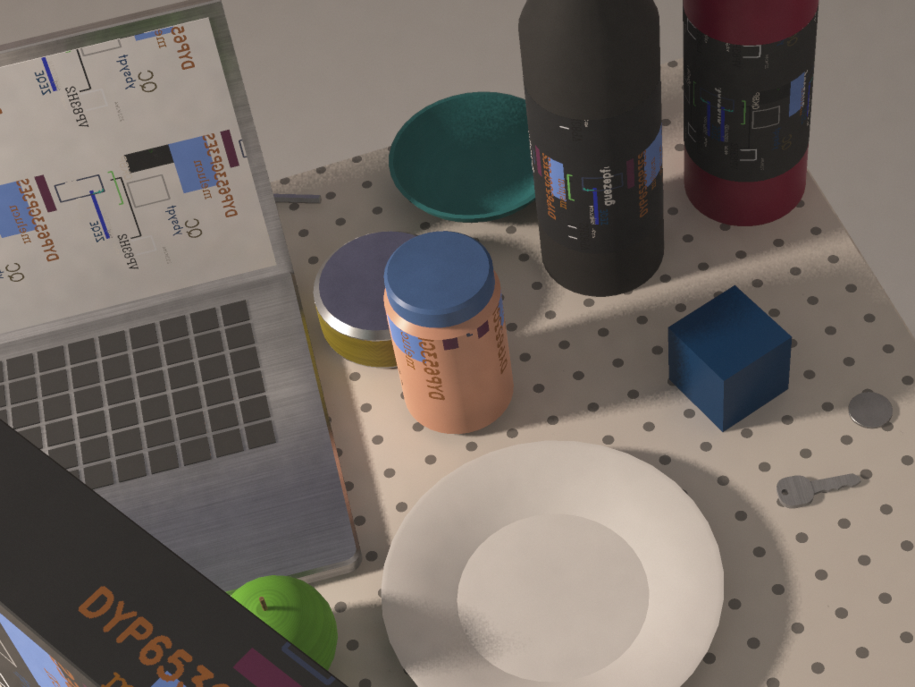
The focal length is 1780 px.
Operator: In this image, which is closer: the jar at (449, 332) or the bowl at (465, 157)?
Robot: The jar.
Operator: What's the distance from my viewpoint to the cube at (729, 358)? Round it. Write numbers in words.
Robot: Ninety-eight centimetres.
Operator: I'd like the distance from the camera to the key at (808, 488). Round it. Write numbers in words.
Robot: Ninety-eight centimetres.
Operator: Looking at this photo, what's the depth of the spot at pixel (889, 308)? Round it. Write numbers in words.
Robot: One hundred five centimetres.
